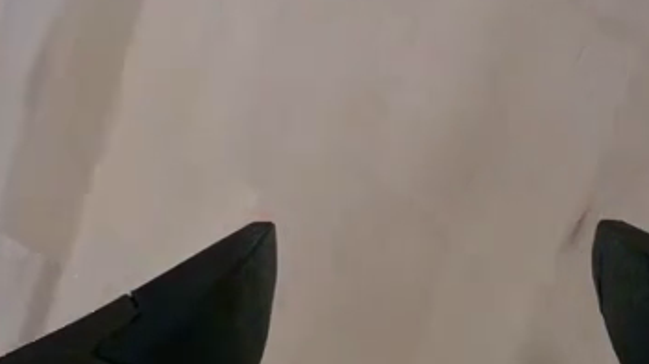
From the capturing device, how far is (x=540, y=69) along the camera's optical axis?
0.842 ft

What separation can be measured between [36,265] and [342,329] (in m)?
0.176

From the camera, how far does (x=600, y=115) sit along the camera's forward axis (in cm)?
25.2

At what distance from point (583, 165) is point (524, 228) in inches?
1.50

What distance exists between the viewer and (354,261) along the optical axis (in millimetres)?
291

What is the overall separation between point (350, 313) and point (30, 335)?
18.6 cm

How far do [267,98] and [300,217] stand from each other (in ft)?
0.197

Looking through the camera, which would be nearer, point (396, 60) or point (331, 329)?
point (396, 60)

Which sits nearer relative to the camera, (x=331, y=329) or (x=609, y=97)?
(x=609, y=97)

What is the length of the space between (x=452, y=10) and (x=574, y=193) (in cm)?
9.9

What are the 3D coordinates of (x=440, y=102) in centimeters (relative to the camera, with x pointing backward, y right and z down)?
(-27.1, 5.4, -3.7)

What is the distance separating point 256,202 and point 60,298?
5.07 inches

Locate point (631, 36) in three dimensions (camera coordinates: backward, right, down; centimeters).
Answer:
(-24.5, 13.2, -6.3)

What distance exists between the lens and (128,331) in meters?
0.069

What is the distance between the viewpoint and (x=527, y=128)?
10.28 inches

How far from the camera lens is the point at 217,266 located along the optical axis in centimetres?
8.7

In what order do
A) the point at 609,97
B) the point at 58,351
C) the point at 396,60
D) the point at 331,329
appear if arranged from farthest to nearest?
the point at 331,329
the point at 396,60
the point at 609,97
the point at 58,351

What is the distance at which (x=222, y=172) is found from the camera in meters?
0.305

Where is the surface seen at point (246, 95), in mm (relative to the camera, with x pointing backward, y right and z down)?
(-297, -38, -43)

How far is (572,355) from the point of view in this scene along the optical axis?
0.267 m

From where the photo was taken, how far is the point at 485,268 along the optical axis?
274 mm

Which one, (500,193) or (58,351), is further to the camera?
(500,193)

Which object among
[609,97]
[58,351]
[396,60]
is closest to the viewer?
[58,351]
